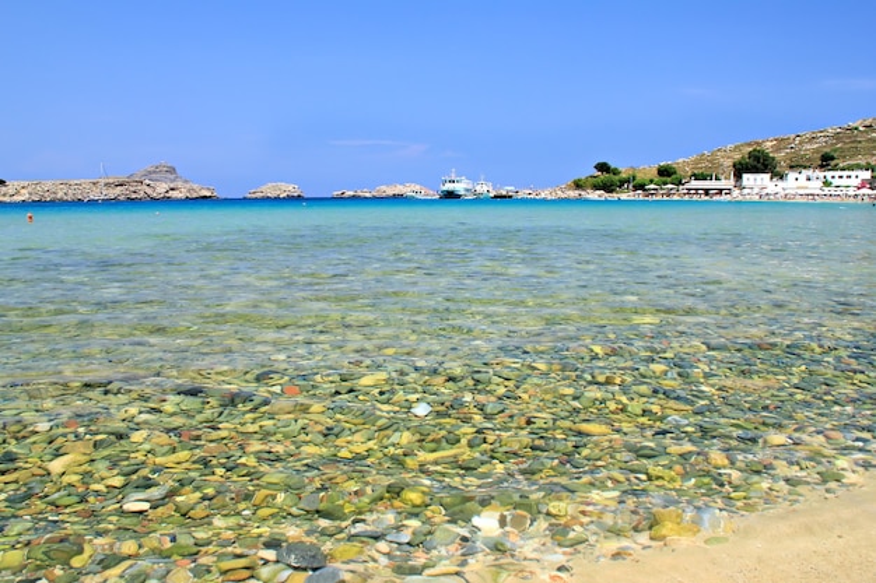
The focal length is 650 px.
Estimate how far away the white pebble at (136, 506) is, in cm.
419.5
